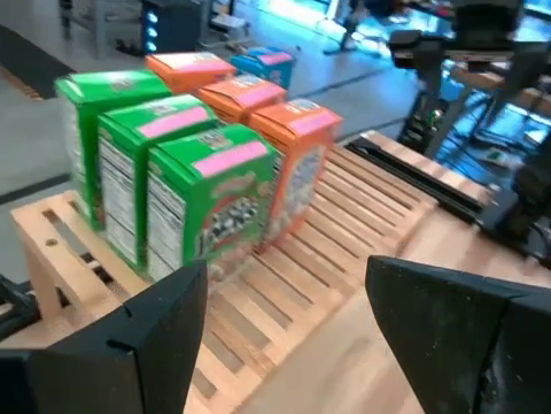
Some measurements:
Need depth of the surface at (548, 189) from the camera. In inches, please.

25.9 inches

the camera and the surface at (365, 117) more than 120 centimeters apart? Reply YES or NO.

YES

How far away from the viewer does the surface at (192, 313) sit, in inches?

3.4 inches

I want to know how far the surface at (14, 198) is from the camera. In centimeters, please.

161.6 centimeters

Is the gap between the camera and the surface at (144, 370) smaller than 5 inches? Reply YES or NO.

YES

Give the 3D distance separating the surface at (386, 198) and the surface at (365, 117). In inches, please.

99.9 inches

